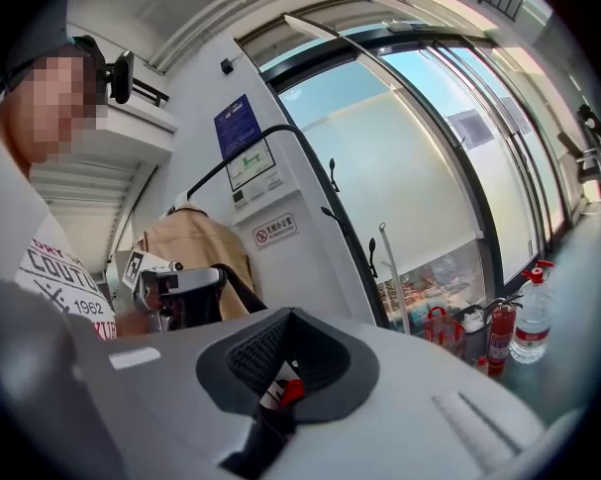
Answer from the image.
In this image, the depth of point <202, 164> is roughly 887 mm.
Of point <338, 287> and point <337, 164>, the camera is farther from point <337, 164>.
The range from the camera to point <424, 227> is 834 mm.
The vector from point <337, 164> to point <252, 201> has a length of 656 mm.
